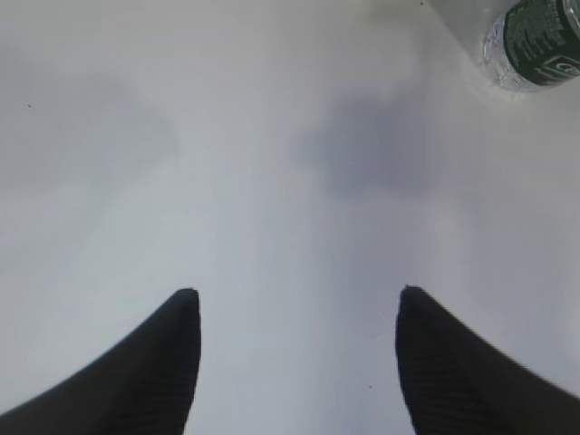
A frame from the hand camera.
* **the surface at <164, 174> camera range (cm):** 28.2
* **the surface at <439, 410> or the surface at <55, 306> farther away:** surface at <55, 306>
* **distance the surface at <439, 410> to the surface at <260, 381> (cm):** 21.5
